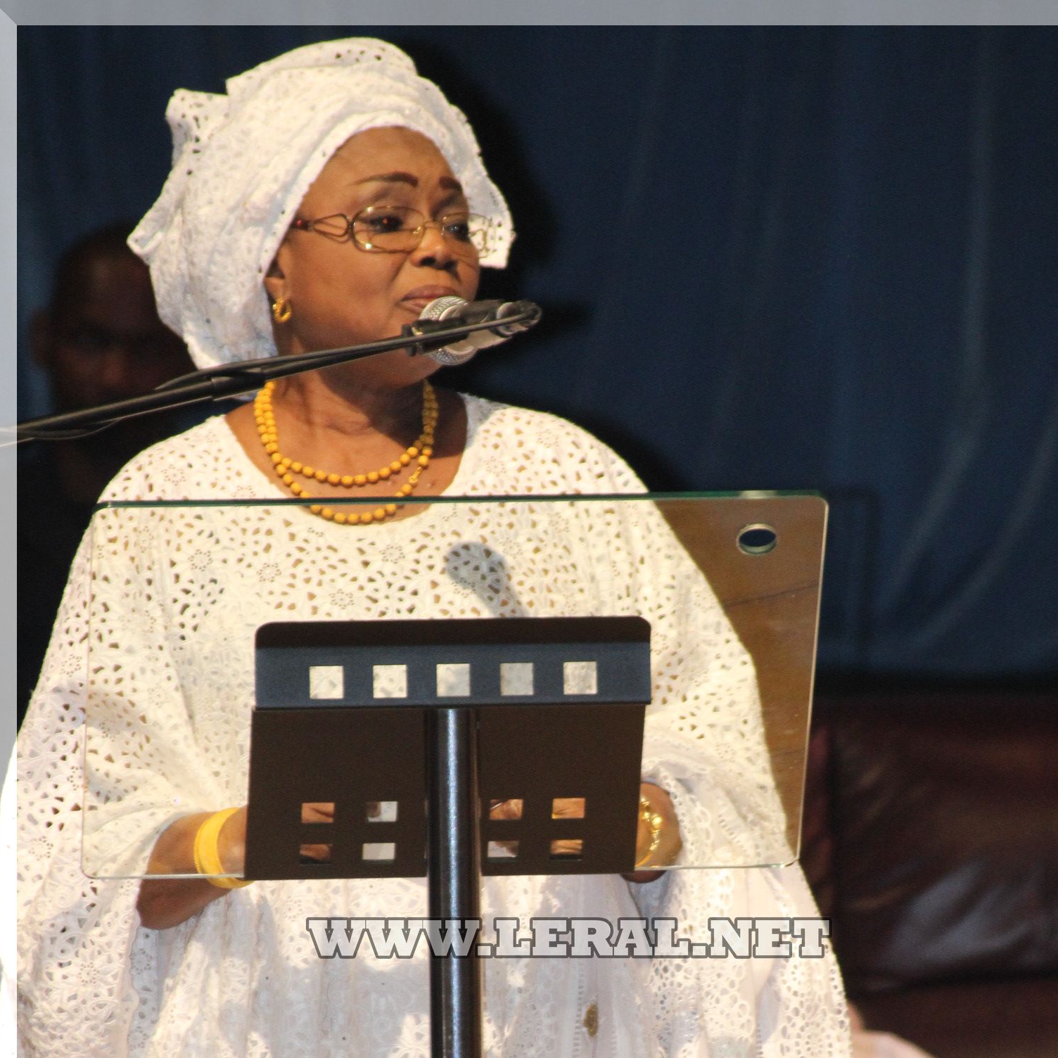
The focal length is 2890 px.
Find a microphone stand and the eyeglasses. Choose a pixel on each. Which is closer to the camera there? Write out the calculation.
Microphone stand: pixel (267, 371), depth ≈ 189.5 cm
Eyeglasses: pixel (404, 230), depth ≈ 217.9 cm
Comparison: 189.5 < 217.9
Closer: microphone stand
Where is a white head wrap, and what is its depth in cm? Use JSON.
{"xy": [276, 174], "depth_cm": 217.8}
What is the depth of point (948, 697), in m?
3.77
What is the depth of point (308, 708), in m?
1.66
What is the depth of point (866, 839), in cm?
370.3
